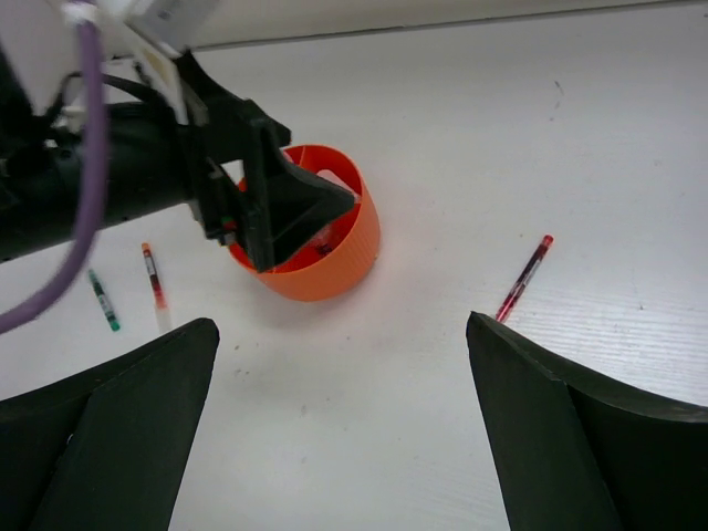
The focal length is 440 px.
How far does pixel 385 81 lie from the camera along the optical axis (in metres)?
0.593

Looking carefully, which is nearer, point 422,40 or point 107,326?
point 107,326

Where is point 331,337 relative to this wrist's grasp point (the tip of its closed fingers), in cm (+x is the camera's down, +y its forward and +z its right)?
(5.3, 30.5, -2.0)

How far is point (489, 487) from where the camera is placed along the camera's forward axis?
356mm

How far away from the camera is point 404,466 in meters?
0.381

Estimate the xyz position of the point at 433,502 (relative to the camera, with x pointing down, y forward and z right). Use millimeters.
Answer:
(196, 363, 65)

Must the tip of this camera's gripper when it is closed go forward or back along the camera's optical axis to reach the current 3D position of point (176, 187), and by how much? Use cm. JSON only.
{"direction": "forward", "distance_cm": 8.9}

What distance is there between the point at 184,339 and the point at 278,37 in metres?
0.728

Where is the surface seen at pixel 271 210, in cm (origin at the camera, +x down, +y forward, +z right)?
(-3.3, 25.2, -4.9)

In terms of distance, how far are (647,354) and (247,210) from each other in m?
0.347

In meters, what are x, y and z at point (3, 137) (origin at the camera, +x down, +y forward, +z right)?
(-0.054, 0.179, -0.146)

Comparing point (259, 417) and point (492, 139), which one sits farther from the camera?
point (492, 139)

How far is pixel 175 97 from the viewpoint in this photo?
0.207m

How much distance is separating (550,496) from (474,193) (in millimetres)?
423

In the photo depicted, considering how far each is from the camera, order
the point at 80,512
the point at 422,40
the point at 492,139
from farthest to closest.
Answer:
the point at 422,40, the point at 492,139, the point at 80,512

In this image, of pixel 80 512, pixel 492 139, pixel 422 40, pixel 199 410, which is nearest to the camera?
pixel 80 512

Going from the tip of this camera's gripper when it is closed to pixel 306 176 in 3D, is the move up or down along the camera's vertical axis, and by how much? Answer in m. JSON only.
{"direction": "up", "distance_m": 0.072}

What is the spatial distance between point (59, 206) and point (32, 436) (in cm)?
17.9

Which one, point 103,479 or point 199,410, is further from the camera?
point 199,410

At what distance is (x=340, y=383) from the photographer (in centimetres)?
43.0

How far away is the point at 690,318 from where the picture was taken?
0.367m

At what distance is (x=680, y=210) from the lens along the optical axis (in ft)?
1.336

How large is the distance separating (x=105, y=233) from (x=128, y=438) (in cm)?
62.1

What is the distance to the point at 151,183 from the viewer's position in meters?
0.229

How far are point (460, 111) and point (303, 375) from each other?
1.190ft

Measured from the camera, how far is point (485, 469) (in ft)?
1.188

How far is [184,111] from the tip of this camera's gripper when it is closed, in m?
0.138
